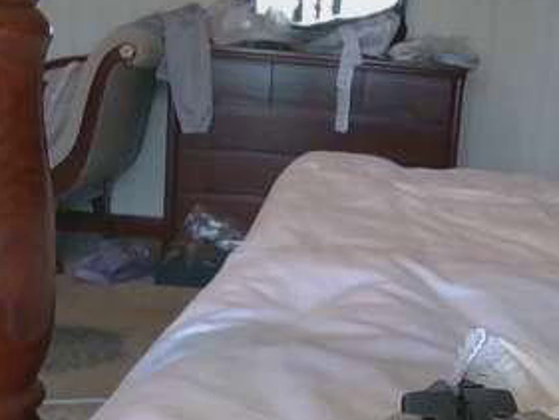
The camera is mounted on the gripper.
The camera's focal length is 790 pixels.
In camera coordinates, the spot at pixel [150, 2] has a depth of 3.61m.
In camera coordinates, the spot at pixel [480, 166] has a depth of 3.61m.
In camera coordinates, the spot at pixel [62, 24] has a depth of 3.66m.
